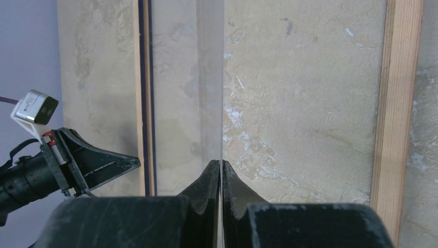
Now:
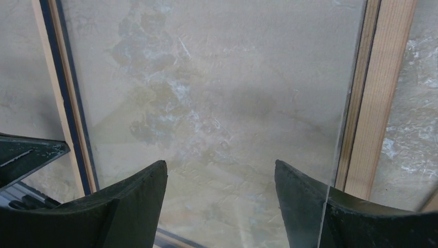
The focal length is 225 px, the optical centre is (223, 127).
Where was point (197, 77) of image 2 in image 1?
[249, 104]
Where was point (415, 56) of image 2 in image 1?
[430, 82]
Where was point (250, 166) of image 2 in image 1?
[291, 180]
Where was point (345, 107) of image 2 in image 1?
[374, 125]
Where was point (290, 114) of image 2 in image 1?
[326, 133]
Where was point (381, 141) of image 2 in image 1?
[407, 152]
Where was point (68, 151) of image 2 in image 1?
[139, 165]
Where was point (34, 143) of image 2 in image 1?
[117, 156]
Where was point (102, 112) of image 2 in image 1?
[169, 135]
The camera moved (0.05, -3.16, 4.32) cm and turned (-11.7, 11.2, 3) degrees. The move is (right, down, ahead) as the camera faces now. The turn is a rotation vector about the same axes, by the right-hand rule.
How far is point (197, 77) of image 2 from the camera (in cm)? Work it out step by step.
In image 1: (249, 104)
Lens distortion: small
Without the rotation = (249, 104) rotated by (11.7, -11.2, -3) degrees = (202, 56)
Parallax in y = 56 - 77 = -21 px
Pixels from centre = 56 - 127 = -71 px
Depth = (focal length * move down - pixels from centre * move ahead) / parallax = (225 * (-3.16) - (-71) * 4.32) / (-21) = (-711 - (-306.72)) / (-21) = -404.28 / (-21) = 19.3 cm
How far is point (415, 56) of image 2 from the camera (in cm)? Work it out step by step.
In image 1: (430, 82)
Lens distortion: small
Without the rotation = (430, 82) rotated by (11.7, -11.2, -3) degrees = (367, 33)
Parallax in x = 367 - 415 = -48 px
Pixels from centre = 367 - 223 = 144 px
Depth = (focal length * move right - pixels from centre * move ahead) / parallax = (225 * 0.05 - 144 * 4.32) / (-48) = (11.25 - 622.08) / (-48) = -610.83 / (-48) = 12.7 cm
